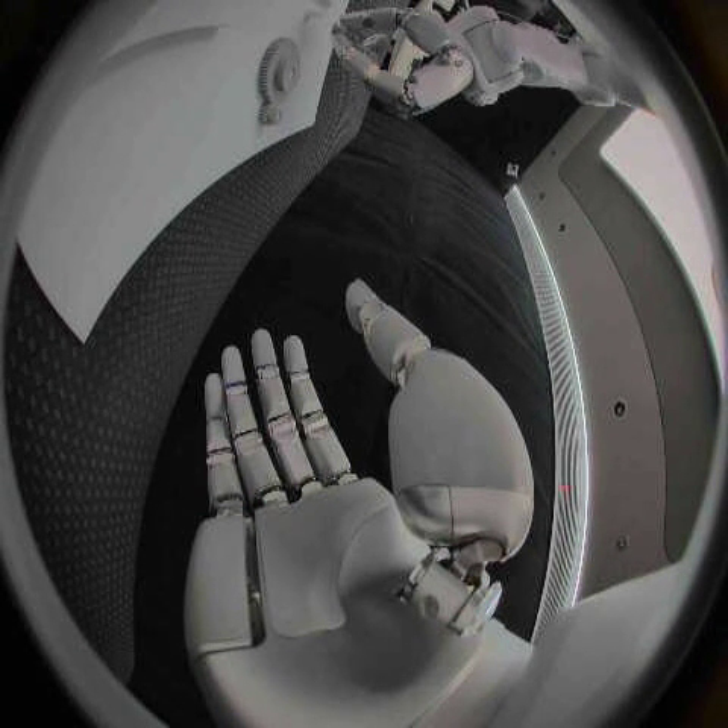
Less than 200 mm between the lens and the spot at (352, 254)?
no

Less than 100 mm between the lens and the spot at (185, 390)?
no

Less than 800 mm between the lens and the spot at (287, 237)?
yes

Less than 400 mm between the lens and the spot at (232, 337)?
yes

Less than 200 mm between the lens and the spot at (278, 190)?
no

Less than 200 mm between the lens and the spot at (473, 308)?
no

